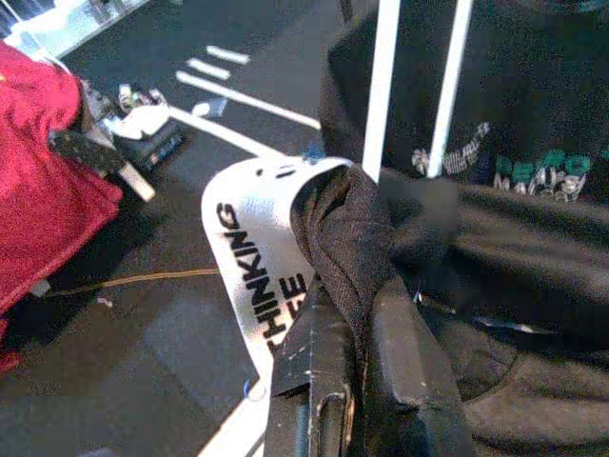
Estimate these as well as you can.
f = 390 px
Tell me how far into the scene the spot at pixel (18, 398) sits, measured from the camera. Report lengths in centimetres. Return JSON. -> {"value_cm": 93}
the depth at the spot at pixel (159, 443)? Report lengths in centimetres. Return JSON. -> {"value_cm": 82}
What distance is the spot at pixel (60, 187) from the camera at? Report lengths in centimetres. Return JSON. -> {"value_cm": 108}
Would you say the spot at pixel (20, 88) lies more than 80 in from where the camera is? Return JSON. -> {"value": false}
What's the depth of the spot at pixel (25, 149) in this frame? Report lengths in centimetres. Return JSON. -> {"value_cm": 104}
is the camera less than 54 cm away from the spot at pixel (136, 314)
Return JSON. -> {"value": false}
